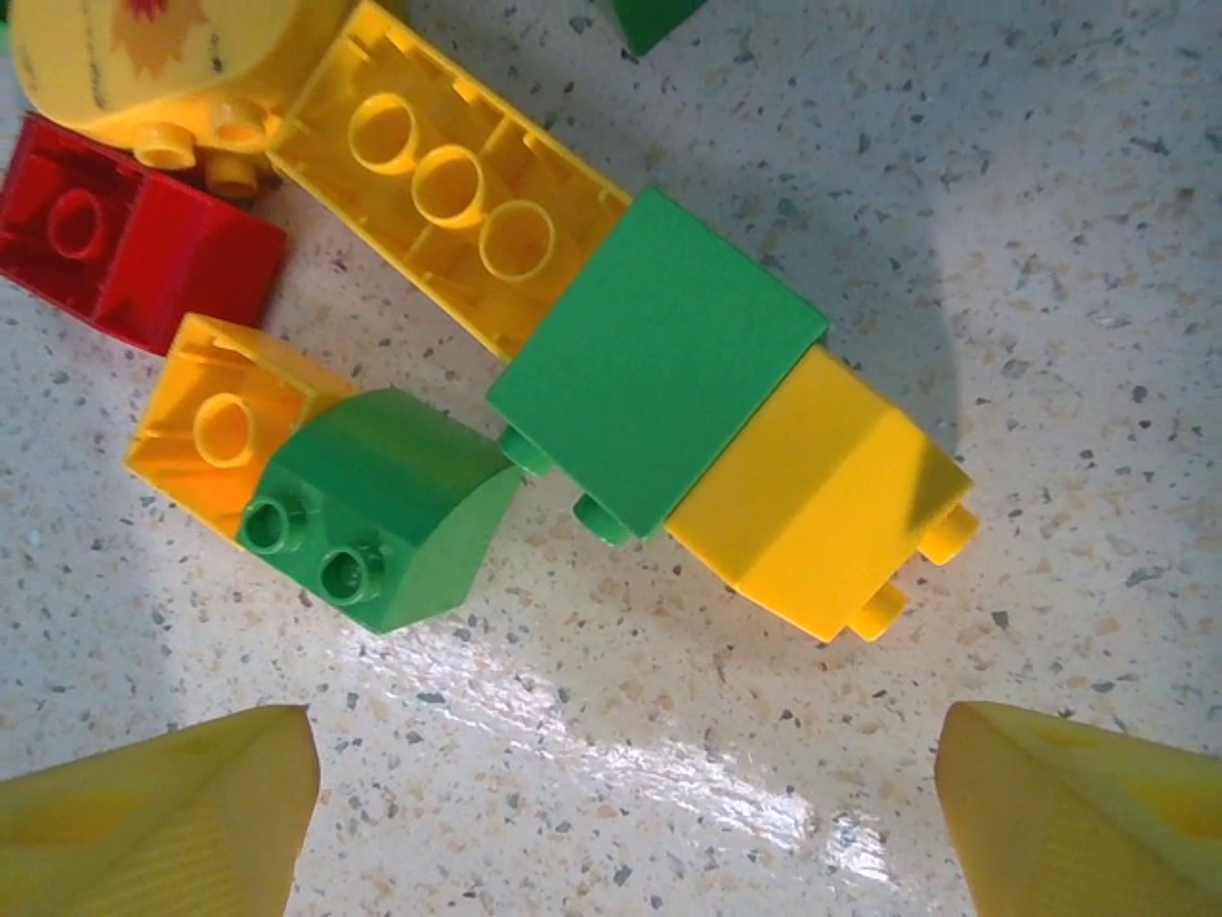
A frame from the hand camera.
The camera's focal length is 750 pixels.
Operator: Direction check: does moving the yellow brick at pixel column 829, row 488 to the green block at pixel column 379, row 507 mean going left or right in the image?
Robot: left
Operator: If the gripper fingers can only open to 2 centimeters, is the green block at pixel column 379, row 507 narrow enough to fit between them?
Robot: no
